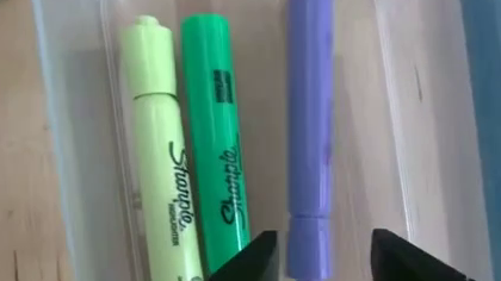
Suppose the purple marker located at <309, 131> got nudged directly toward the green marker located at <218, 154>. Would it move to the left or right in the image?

left

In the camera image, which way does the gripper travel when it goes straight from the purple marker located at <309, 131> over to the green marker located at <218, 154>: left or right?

left

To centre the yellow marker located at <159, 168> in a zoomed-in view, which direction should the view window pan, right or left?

left

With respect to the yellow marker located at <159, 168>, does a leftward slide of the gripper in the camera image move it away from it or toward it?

toward it

